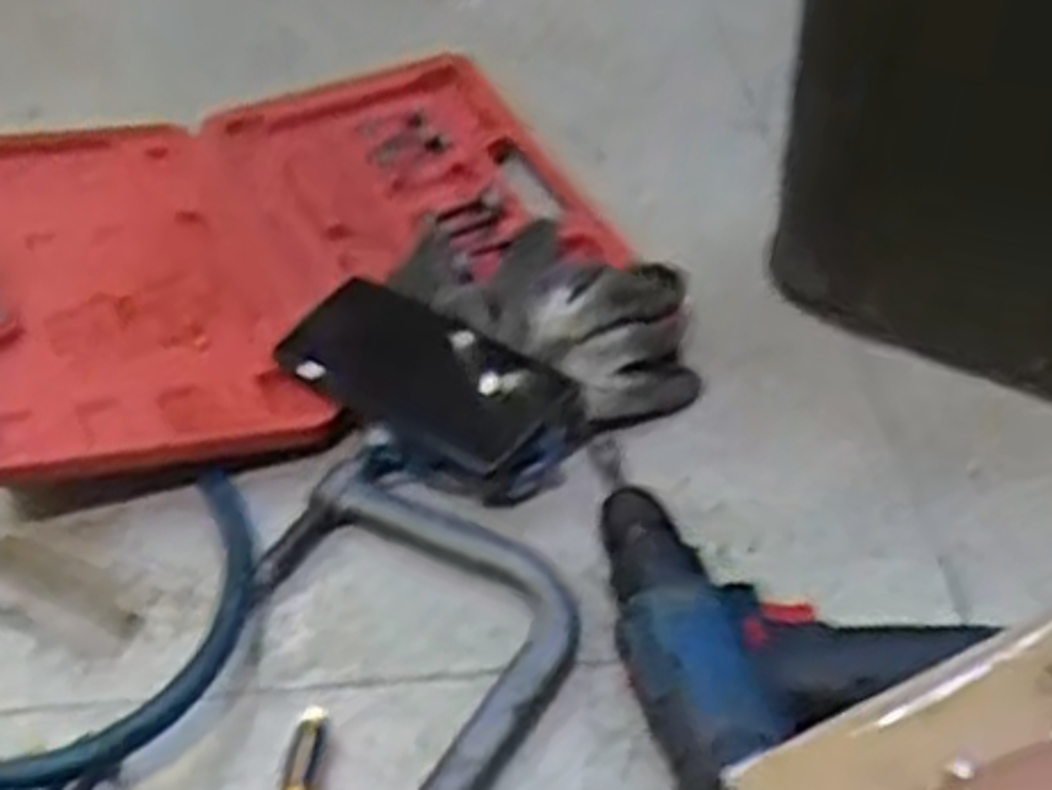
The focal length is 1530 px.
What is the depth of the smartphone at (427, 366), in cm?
80.5
